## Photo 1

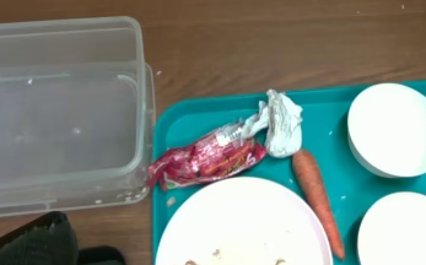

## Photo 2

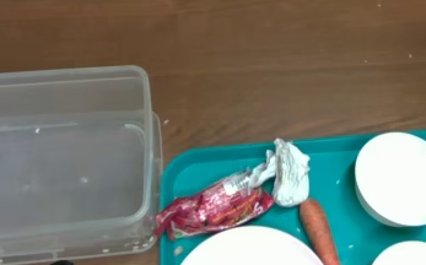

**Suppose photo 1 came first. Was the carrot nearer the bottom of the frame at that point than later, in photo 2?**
No.

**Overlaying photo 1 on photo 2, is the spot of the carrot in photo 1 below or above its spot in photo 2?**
Above.

